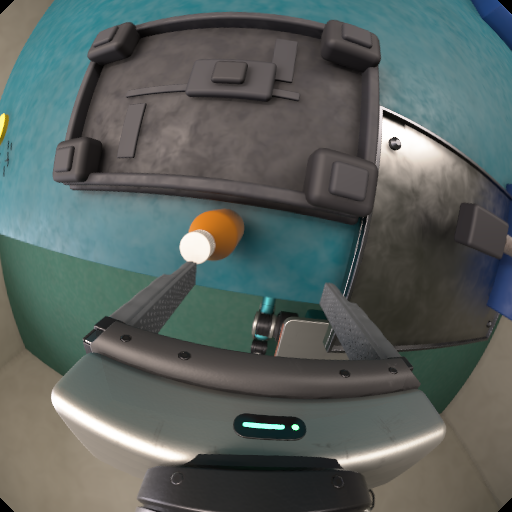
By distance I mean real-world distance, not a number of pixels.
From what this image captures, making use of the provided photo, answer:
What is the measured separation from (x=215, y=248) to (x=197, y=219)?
0.056 m

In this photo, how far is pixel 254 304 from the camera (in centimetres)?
123.0

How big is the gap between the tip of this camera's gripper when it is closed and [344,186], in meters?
0.187

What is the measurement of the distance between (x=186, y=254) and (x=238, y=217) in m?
0.167

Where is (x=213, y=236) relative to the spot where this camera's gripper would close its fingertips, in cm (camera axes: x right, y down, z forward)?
(-5.3, -5.0, 3.5)

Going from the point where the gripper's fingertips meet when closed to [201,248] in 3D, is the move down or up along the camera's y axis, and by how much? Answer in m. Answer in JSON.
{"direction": "up", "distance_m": 0.035}

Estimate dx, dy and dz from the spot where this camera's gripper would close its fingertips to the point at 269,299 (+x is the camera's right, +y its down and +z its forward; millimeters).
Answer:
(56, 166, 726)

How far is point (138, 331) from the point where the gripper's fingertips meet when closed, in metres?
0.145

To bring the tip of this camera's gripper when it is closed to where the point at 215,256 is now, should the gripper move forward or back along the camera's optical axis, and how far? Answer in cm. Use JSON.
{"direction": "forward", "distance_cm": 6.3}

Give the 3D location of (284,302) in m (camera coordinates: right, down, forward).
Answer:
(0.168, 0.274, 1.223)

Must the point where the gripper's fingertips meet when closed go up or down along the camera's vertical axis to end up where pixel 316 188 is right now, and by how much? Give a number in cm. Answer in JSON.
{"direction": "up", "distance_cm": 12.5}

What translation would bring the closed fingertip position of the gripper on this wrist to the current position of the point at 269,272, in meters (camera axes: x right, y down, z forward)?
(0.023, 0.005, 0.219)

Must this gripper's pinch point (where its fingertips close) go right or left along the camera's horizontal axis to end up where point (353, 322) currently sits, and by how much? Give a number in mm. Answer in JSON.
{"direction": "right", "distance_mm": 63}

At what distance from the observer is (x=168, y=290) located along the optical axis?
0.443ft

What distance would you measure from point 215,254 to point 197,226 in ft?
0.136

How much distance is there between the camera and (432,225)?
365 millimetres

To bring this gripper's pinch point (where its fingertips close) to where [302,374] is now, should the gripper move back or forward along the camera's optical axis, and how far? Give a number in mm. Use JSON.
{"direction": "back", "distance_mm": 142}

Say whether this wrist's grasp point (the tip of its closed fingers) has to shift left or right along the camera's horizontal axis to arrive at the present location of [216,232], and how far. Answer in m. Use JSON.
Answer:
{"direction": "left", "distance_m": 0.051}

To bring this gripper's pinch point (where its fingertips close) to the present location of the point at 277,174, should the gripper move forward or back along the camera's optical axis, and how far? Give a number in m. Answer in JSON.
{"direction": "forward", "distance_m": 0.140}

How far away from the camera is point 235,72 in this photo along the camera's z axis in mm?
264
